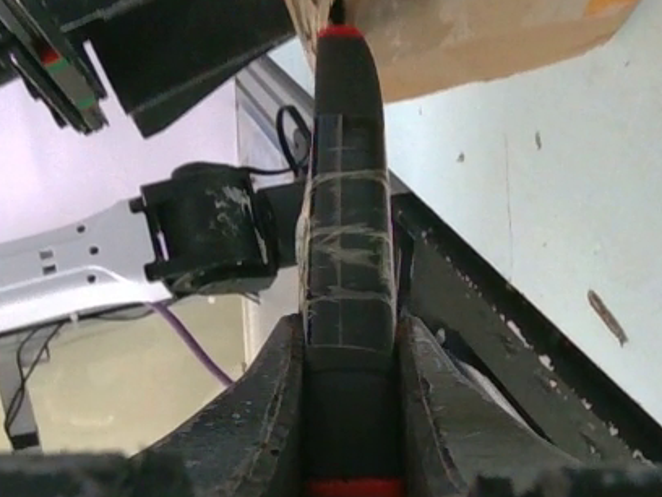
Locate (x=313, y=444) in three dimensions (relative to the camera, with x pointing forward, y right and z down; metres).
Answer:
(0.107, -0.003, 0.030)

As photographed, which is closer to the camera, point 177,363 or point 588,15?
point 588,15

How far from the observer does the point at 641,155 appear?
26.2 cm

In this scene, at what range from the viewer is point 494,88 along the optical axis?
34.1cm

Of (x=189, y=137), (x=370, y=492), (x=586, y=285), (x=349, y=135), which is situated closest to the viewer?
(x=370, y=492)

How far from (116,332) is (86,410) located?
118 millimetres

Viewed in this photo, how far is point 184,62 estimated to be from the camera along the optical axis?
0.259 m

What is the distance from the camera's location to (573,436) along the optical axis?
33.3 centimetres

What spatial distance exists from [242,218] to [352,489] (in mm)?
387

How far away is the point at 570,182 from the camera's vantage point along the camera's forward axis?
30.4 centimetres

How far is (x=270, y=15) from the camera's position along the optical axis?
262 mm

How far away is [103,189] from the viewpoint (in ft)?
2.574

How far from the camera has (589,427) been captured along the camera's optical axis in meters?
0.321

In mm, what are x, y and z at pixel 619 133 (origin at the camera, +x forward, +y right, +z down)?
(271, 114, -45)

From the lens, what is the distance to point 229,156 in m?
0.828

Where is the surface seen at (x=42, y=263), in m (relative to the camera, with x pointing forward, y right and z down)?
(0.458, -0.186, 0.010)

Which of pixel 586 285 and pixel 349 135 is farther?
pixel 586 285

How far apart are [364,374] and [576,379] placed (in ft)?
0.799

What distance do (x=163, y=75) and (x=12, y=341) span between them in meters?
0.657

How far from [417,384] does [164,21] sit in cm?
19.7

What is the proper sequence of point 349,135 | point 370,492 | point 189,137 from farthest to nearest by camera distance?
point 189,137 → point 349,135 → point 370,492

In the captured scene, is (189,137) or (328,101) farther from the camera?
(189,137)

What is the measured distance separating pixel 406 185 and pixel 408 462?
38.2 centimetres
